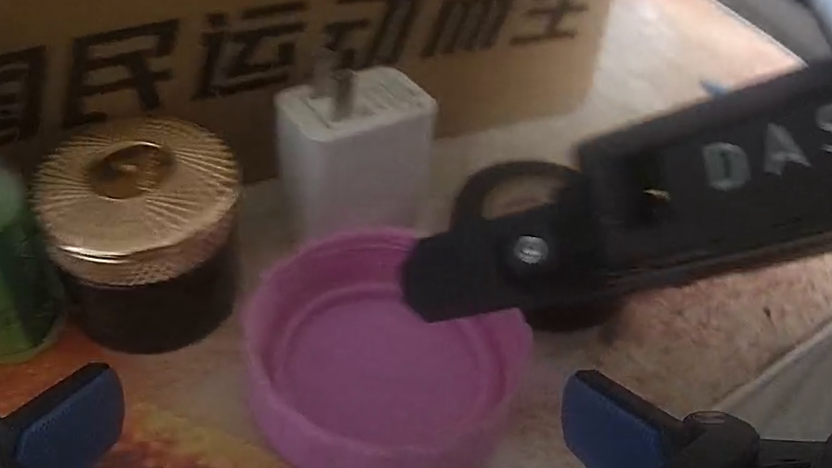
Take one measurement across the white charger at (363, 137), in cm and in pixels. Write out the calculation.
Real size ≈ 4.7 cm
Opposite edges: (276, 150), (434, 128)
Size in the image = sqrt((434 - 276)^2 + (150 - 128)^2) = 160 px
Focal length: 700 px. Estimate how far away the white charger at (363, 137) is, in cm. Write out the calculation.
Distance = focal length * real size / size in the image = 700 * 4.7 / 160 = 20.6 cm
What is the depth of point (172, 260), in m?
0.163
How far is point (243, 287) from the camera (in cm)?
20.6
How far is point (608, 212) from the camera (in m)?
0.091
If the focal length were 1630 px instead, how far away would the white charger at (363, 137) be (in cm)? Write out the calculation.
Distance = focal length * real size / size in the image = 1630 * 4.7 / 160 = 47.9 cm
